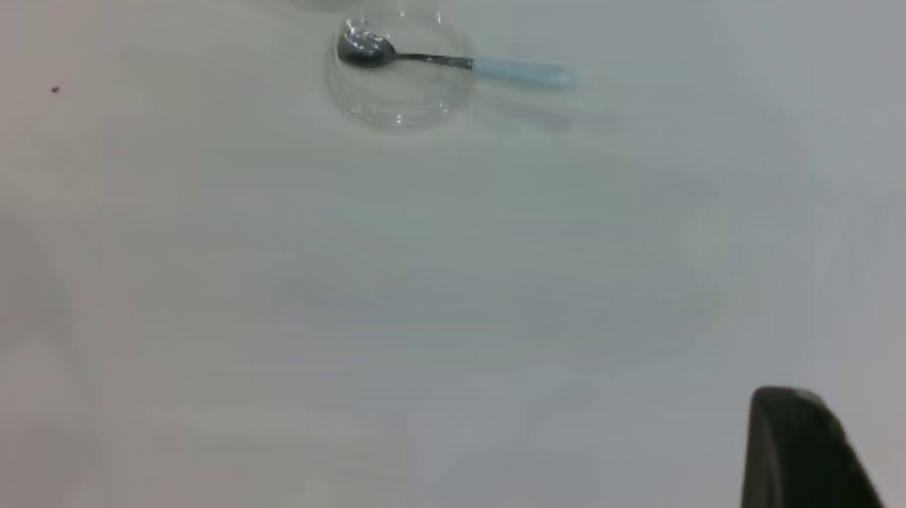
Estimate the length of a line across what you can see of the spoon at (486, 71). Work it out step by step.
Real span ≈ 13.7 cm
Edges: (337, 44), (568, 87)
Apparent span = √((568 − 337)² + (87 − 44)²) = 235 px
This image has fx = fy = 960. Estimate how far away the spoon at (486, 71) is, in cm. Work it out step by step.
Depth = focal length × real span / apparent span = 960 × 13.7 / 235 = 56.0 cm
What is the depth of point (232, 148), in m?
0.531
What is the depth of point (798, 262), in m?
0.512
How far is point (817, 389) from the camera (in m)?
0.477
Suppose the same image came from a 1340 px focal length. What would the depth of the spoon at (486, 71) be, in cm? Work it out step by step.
Depth = focal length × real span / apparent span = 1340 × 13.7 / 235 = 78.1 cm
